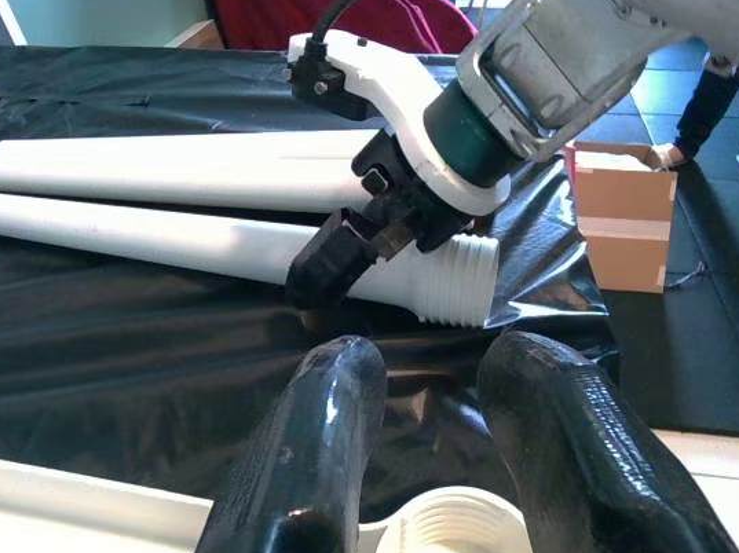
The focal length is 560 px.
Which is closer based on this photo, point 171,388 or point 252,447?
point 252,447

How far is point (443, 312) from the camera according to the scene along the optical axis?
0.308 meters

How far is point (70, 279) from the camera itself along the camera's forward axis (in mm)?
371

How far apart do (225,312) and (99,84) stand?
392 millimetres

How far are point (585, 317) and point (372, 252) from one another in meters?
0.135

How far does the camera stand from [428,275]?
0.993 feet

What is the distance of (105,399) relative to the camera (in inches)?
11.66

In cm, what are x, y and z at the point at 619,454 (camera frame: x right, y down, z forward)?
(2.9, 2.0, 6.1)

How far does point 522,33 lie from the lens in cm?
22.8

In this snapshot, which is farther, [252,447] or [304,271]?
[304,271]

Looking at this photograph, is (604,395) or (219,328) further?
(219,328)

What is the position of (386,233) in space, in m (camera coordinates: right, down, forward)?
(0.008, -0.021, 0.271)

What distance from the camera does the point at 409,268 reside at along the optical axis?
0.308 m

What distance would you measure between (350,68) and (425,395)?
164 millimetres

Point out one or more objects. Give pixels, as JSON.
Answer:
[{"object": "cardboard box", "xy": [618, 211]}]

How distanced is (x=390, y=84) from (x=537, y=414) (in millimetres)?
212

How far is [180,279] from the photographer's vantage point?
0.365 meters

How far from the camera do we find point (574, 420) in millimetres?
68
